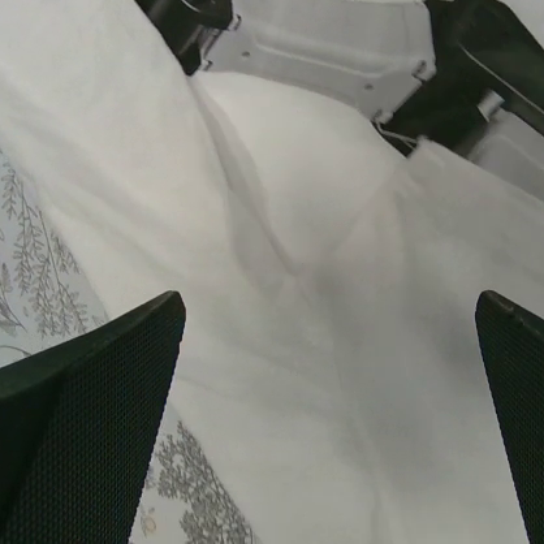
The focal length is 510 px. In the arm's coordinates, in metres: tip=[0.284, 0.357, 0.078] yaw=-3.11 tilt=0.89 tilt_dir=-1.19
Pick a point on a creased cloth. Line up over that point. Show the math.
Creased cloth: pixel (346, 245)
Going straight down, the gripper lands at: (388, 278)
Error right in the image ~ -0.018 m
Error up in the image ~ 0.013 m
Image right, in the arm's axes = (cos(yaw), sin(yaw)) = (cos(-3.11), sin(-3.11)) = (-1.000, -0.032)
Image up, in the arm's axes = (-sin(yaw), cos(yaw)) = (0.032, -1.000)
Move = error right * image right + error up * image up = -0.018 * (-1.000, -0.032) + 0.013 * (0.032, -1.000) = (0.018, -0.012) m
Goal = tip + move = (0.284, 0.357) + (0.018, -0.012) = (0.302, 0.345) m
Distance to move = sqrt(0.018**2 + (-0.012)**2) = 0.022 m
Lined up already (within 0.02 m)? 0.022 >= 0.02, so no
